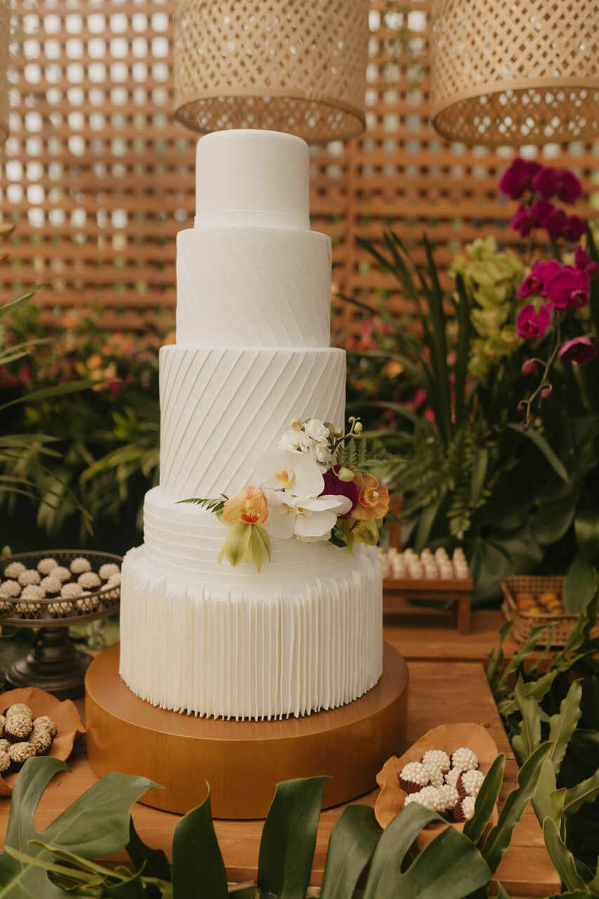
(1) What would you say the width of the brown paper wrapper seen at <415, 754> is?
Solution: about 15.2 cm
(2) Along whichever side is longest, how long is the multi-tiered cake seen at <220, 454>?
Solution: about 62.5 cm
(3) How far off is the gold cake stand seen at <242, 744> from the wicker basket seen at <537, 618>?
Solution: about 63.5 cm
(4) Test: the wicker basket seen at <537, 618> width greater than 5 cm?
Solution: yes
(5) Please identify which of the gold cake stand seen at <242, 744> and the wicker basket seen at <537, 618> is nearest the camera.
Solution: the gold cake stand
